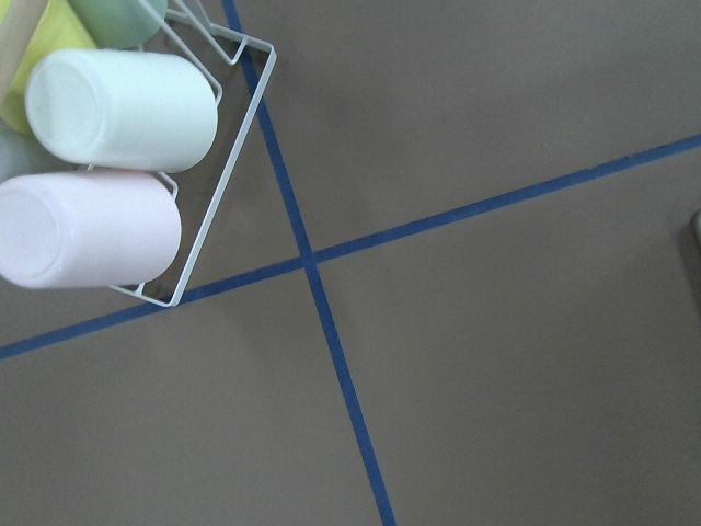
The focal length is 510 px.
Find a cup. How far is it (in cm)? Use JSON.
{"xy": [95, 229], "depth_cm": 26.1}
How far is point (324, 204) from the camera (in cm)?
40.8
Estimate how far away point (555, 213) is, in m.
0.399
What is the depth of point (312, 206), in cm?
40.8
